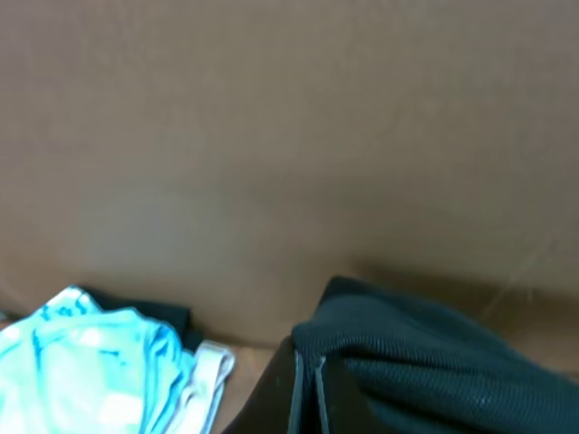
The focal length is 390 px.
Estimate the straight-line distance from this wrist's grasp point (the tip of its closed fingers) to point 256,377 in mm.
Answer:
544

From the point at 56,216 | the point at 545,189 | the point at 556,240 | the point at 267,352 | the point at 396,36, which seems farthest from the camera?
the point at 267,352

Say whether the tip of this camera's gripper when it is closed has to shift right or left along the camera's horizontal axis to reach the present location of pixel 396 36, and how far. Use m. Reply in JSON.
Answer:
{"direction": "right", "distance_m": 0.061}

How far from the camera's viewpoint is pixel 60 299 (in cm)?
49.6

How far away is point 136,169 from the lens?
0.36m

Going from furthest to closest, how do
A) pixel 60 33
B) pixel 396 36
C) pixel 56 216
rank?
pixel 56 216
pixel 60 33
pixel 396 36

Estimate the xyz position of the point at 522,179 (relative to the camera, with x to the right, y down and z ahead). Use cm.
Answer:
(18.6, -3.0, 30.1)

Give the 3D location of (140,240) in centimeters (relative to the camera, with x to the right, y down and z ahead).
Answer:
(-16.6, 2.6, 44.7)

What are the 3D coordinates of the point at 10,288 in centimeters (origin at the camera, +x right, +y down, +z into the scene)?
(-41.7, 10.8, 60.5)

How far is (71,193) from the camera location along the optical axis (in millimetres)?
403

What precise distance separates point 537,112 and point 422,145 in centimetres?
7.8

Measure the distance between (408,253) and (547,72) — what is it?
20.7 centimetres

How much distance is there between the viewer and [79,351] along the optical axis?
449mm

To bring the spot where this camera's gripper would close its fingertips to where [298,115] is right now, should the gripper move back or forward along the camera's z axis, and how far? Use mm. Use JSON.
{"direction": "forward", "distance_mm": 196}

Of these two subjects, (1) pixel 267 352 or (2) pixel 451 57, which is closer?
(2) pixel 451 57

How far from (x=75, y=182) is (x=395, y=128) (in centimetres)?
30.5

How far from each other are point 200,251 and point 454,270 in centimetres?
27.6

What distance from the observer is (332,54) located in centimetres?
25.2

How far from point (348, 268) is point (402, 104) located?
20.7cm

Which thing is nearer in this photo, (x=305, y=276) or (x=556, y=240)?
(x=556, y=240)

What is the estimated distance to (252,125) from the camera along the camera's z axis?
1.002 ft

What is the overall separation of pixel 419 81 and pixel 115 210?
319mm

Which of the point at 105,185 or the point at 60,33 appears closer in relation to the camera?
the point at 60,33

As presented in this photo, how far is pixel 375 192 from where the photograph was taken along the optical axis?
1.102 ft

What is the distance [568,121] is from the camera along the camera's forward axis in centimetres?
25.6

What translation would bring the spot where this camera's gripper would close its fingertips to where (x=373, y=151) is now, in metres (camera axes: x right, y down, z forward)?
(0.062, -0.085, 0.209)

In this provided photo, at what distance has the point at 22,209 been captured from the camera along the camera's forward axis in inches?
17.28
